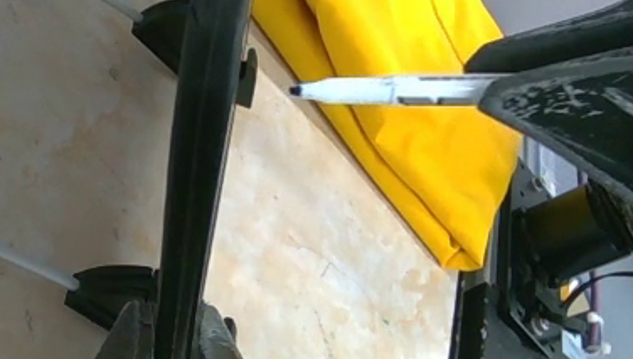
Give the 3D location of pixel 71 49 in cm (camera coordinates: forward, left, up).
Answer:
(32.3, 11.2, 6.0)

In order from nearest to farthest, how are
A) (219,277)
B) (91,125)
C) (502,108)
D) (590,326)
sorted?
(502,108), (91,125), (219,277), (590,326)

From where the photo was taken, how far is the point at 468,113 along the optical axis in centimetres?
54.3

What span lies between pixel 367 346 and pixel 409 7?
0.246 m

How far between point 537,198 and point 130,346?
0.581 meters

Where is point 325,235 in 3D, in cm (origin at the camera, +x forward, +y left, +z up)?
(41.7, -0.4, -3.2)

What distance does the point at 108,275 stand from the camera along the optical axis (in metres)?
0.271

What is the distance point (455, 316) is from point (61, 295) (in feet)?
0.993

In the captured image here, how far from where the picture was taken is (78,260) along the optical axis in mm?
273

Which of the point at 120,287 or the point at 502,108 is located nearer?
the point at 502,108

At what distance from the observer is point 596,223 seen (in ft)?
1.870

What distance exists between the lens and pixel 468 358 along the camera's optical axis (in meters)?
0.479

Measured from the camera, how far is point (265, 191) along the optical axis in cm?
39.2

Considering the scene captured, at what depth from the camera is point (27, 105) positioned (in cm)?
28.8

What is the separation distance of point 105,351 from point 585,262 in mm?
524

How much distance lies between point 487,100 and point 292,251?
168 mm

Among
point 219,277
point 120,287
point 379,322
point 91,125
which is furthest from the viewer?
point 379,322

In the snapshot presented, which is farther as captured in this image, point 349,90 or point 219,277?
point 219,277

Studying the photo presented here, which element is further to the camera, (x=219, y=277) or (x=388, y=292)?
(x=388, y=292)

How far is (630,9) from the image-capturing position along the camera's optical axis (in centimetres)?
25.3

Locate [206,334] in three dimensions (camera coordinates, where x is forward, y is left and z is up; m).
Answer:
(0.124, 0.019, -0.027)

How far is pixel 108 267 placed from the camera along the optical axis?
10.86 inches

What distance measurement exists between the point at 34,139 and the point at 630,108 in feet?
0.696
